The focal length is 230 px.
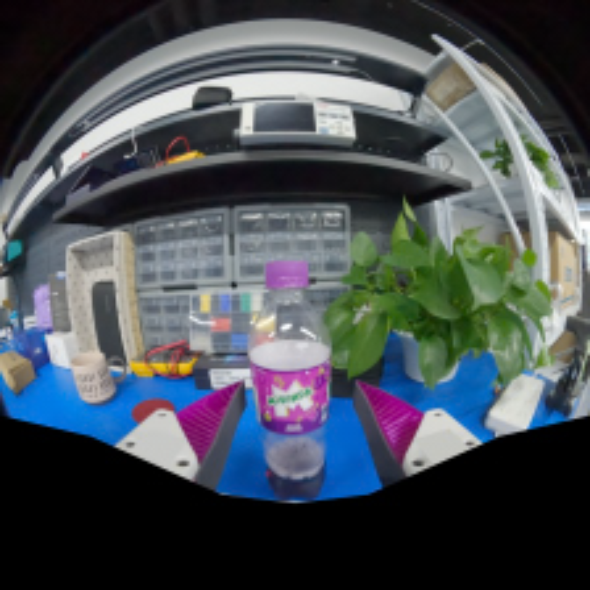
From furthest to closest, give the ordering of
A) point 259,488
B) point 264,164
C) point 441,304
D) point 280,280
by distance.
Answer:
point 264,164, point 441,304, point 259,488, point 280,280

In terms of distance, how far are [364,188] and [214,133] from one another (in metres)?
0.476

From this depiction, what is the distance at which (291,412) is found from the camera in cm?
14.1

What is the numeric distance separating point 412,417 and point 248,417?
303 mm

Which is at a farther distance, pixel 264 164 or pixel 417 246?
pixel 264 164

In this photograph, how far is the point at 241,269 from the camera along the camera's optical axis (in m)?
0.512

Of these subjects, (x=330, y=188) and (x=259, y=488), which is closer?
(x=259, y=488)

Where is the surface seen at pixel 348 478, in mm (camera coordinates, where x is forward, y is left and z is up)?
(193, -61, -210)

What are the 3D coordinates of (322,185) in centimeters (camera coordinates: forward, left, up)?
(55.4, -7.0, 28.4)

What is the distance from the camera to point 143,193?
1.414 feet

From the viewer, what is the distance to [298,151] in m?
0.361

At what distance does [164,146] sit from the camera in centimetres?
53.1

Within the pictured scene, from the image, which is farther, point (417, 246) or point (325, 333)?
point (417, 246)

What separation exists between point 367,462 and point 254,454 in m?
0.145

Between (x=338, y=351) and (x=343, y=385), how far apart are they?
81mm

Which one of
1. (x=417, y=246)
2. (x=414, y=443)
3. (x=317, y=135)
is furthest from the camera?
(x=317, y=135)

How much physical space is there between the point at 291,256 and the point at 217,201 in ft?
1.073

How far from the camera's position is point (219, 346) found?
1.532 feet

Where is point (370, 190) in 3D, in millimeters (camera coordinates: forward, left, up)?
(597, -215, 299)

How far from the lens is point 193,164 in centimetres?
35.0

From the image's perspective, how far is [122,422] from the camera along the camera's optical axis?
0.821 ft

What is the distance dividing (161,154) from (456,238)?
85.9 cm

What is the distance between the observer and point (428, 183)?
0.449 m
